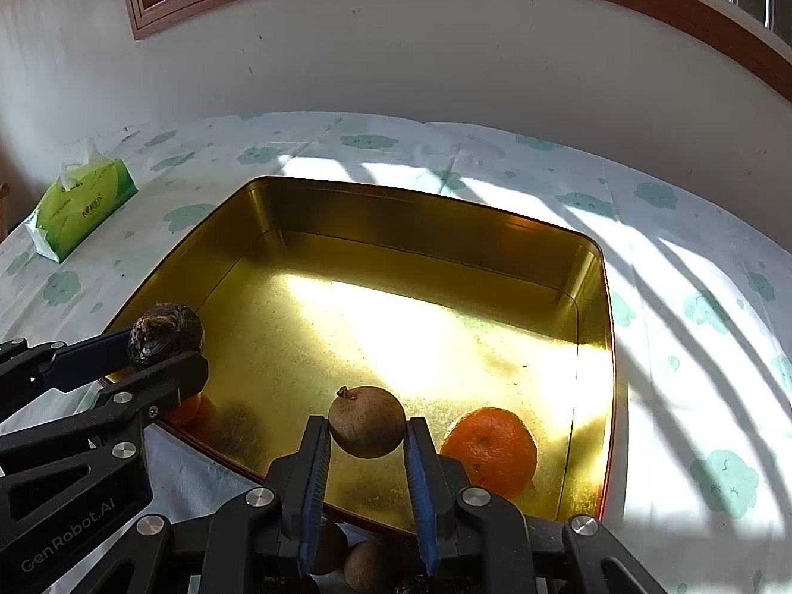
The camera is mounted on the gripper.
Operator: Which border of the image, left or right, is nearer to the dark passion fruit at [170, 329]?
Robot: left
Operator: Turn this picture upside down. Is the dark passion fruit at [170, 329] then on the right or left of the small brown fruit at [365, 417]?
Robot: right
Operator: Scanning the image from left to right, is the small brown fruit at [365, 417] passed before the whole orange at [491, 441]?
Robot: yes
